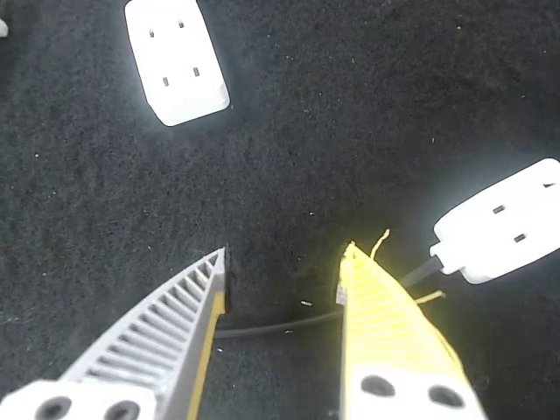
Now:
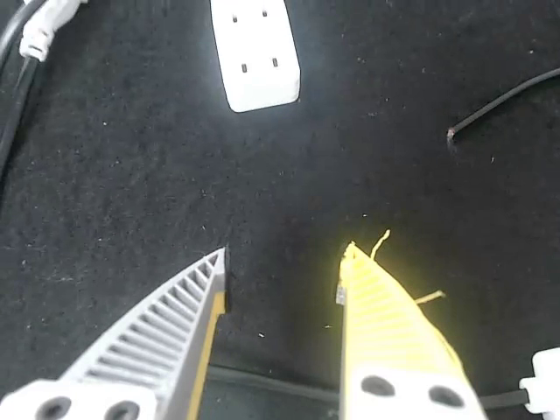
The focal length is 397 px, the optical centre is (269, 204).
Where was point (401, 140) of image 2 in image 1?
[339, 133]
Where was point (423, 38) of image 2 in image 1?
[349, 28]
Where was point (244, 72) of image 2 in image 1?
[166, 85]
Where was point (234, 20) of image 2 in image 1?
[152, 35]
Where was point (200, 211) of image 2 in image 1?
[144, 231]
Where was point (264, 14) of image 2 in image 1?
[181, 25]
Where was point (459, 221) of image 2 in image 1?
[407, 206]
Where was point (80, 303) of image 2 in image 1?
[31, 342]
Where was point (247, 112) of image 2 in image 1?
[180, 125]
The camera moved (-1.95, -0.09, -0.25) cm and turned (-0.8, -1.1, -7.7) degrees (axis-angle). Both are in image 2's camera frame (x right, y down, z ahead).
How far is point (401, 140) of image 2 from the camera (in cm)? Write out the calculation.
Same point in image 1: (339, 133)
Lens distortion: small
Without the rotation = (339, 133) rotated by (0.8, 1.1, 7.7) degrees = (356, 138)
Disparity in x = 356 − 401 = -45 px
Pixels from centre = 356 − 269 = 87 px
Depth = (focal length × move right − pixels from centre × move ahead) ÷ disparity = (397 × (-1.95) − 87 × (-0.25)) ÷ (-45) = (-774.15 − (-21.75)) ÷ (-45) = -752.4 ÷ (-45) = 16.7 cm
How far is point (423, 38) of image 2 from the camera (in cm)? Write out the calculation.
Same point in image 1: (349, 28)
Lens distortion: small
Without the rotation = (349, 28) rotated by (0.8, 1.1, 7.7) degrees = (381, 33)
Disparity in x = 381 − 423 = -42 px
Pixels from centre = 381 − 269 = 112 px
Depth = (focal length × move right − pixels from centre × move ahead) ÷ disparity = (397 × (-1.95) − 112 × (-0.25)) ÷ (-42) = (-774.15 − (-28)) ÷ (-42) = -746.15 ÷ (-42) = 17.8 cm
